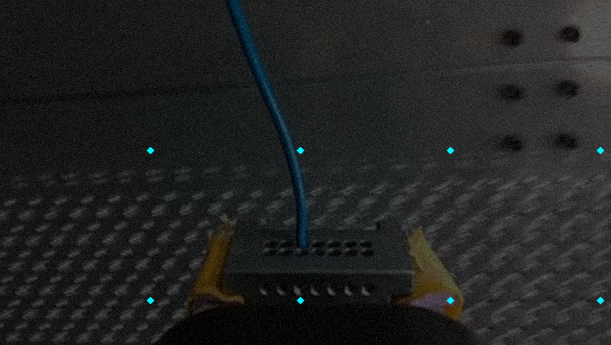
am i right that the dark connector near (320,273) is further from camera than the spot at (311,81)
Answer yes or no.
No
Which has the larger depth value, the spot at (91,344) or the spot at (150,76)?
The spot at (91,344)
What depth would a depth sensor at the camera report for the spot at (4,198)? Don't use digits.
Thirty-seven centimetres
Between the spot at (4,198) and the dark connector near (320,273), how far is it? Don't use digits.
Thirty-four centimetres
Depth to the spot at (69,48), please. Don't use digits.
Thirty-three centimetres
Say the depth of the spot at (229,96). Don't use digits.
Thirty-two centimetres
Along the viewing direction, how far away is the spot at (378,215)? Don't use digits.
Thirty-three centimetres
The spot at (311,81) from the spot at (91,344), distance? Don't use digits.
Twenty-six centimetres
